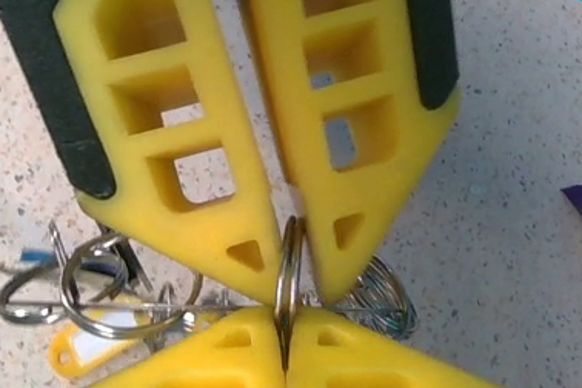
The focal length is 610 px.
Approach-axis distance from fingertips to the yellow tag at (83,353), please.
5.0 inches
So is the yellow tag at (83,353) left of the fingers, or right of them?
Left
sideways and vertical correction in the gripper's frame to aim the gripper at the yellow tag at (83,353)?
3.5 inches to the left, 5.6 inches down
